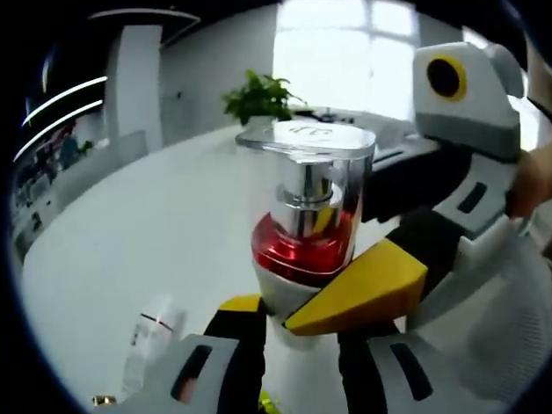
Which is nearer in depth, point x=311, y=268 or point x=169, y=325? point x=311, y=268
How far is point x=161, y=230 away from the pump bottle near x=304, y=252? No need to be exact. approximately 0.34 m
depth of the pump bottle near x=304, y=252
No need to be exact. approximately 0.07 m
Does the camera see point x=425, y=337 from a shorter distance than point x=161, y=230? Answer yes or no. yes
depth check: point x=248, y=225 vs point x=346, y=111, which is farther point x=346, y=111
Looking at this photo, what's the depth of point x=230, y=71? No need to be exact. approximately 1.93 m
